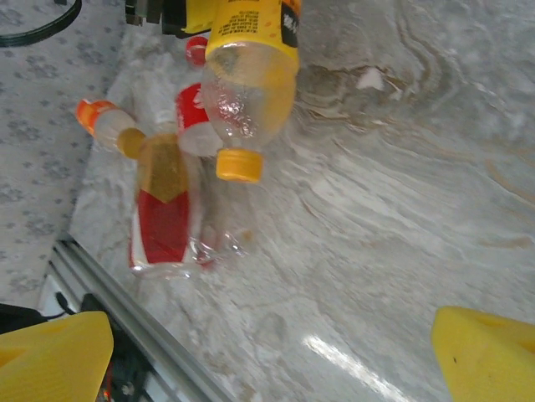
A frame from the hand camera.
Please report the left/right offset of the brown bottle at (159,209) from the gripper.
left: 10.2 centimeters
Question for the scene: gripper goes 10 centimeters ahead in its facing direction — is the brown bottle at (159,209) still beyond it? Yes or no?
yes
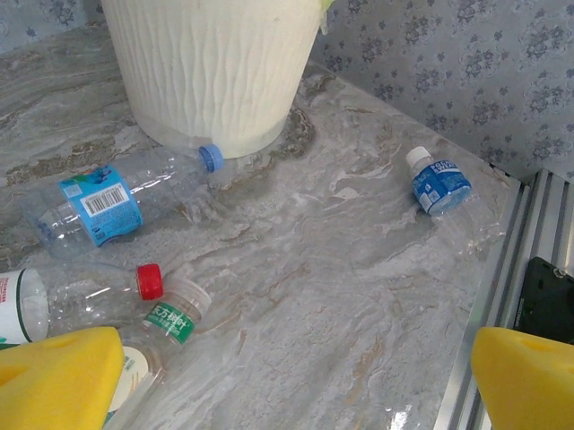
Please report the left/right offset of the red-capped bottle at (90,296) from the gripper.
left: 19.4 centimeters
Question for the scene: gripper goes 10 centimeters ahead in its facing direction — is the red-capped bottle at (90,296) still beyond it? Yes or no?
yes
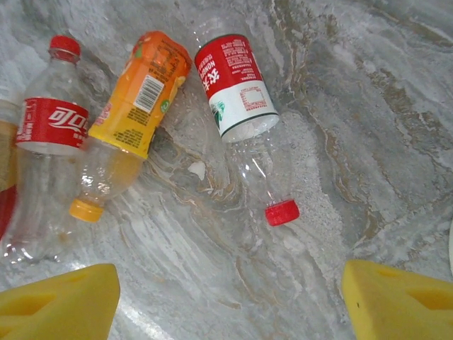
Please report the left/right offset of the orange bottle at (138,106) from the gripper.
left: 8.8 centimeters
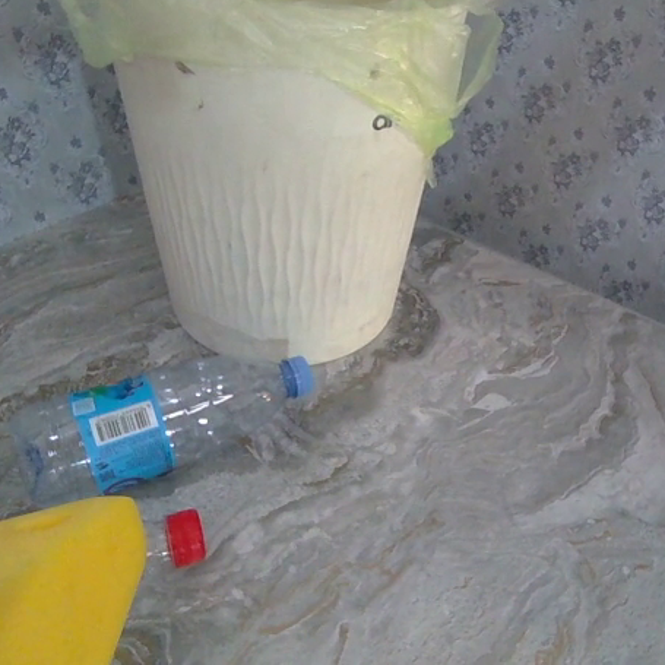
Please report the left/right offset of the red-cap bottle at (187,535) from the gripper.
left: 14.0 centimeters
